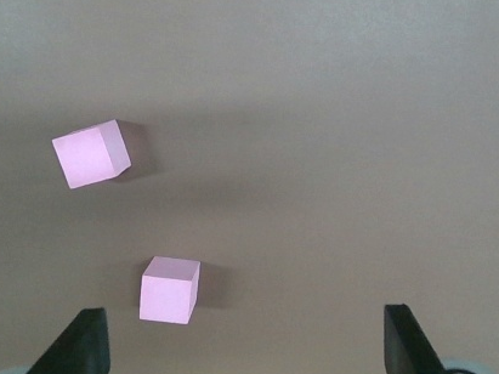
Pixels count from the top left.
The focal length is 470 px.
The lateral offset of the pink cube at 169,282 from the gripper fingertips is 120 millimeters left.
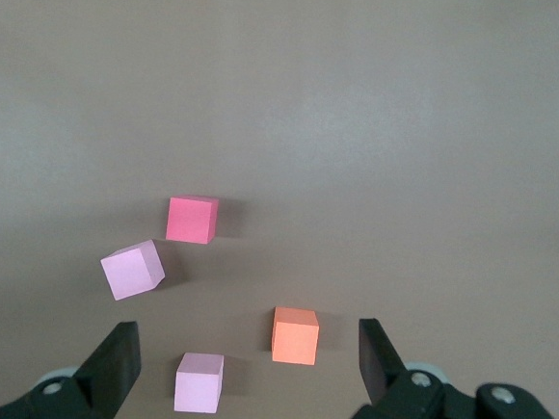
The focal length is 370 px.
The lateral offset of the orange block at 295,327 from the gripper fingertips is 44 millimeters right.
